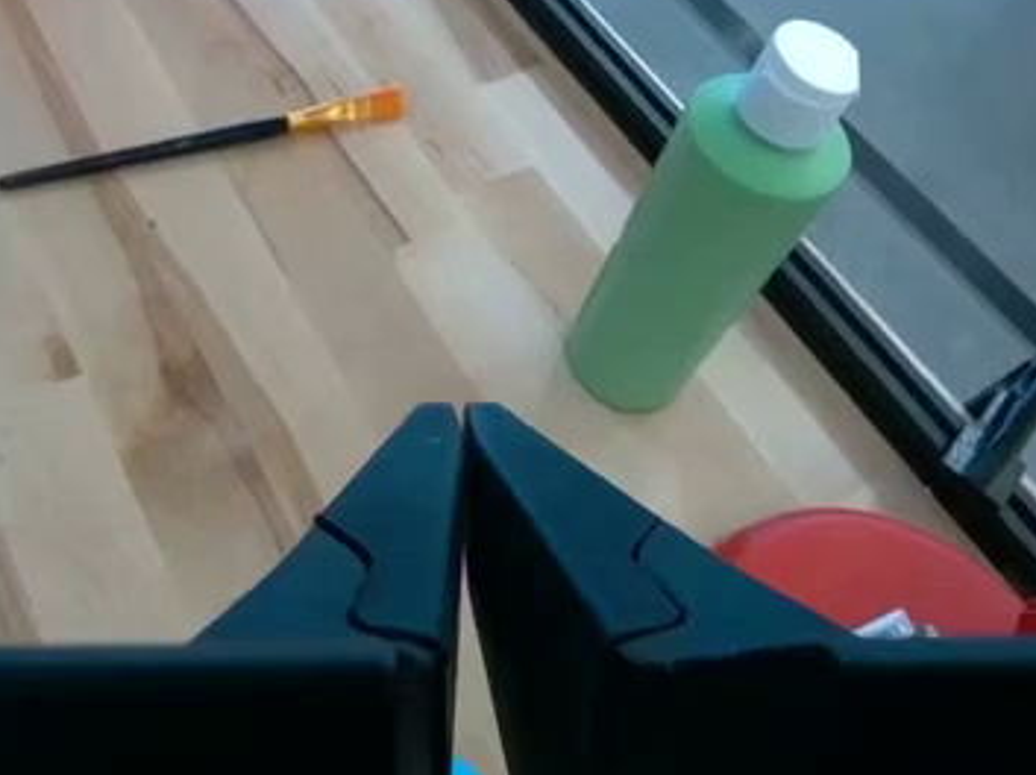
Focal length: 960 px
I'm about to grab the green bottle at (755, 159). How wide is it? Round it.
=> ~5 cm
